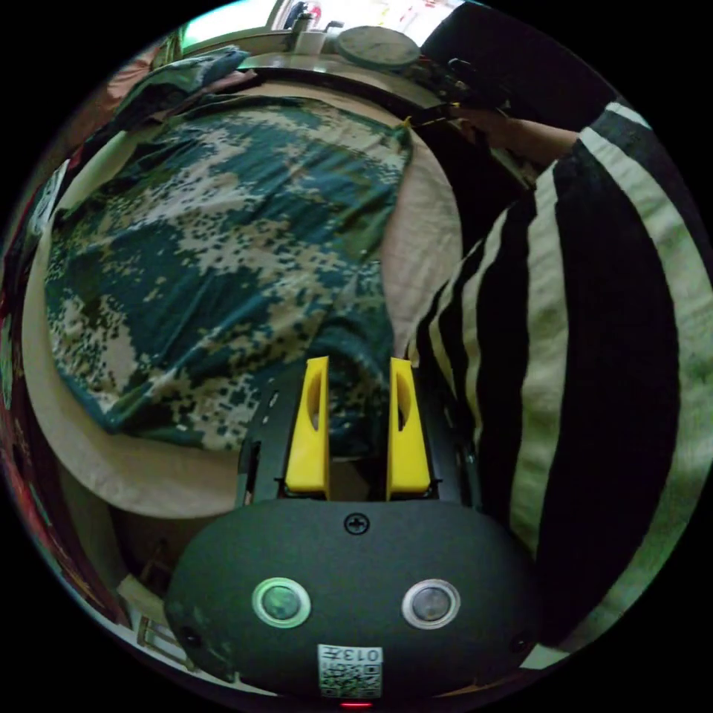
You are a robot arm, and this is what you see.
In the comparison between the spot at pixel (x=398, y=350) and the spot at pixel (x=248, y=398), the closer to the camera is the spot at pixel (x=248, y=398).
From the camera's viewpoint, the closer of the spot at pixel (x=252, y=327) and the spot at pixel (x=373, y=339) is the spot at pixel (x=252, y=327).
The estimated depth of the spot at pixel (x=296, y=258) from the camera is nineteen centimetres.
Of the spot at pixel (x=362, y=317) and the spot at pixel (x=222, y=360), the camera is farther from the spot at pixel (x=362, y=317).
